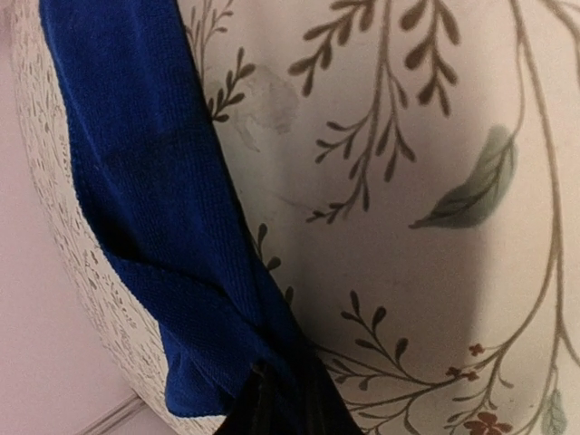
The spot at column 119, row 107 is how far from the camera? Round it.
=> It's 0.09 meters away.
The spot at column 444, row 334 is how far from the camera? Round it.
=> It's 0.07 meters away.
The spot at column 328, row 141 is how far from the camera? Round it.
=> It's 0.07 meters away.
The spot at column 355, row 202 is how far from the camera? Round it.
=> It's 0.07 meters away.
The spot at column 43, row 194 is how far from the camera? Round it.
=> It's 0.38 meters away.
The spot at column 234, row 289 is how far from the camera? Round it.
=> It's 0.09 meters away.
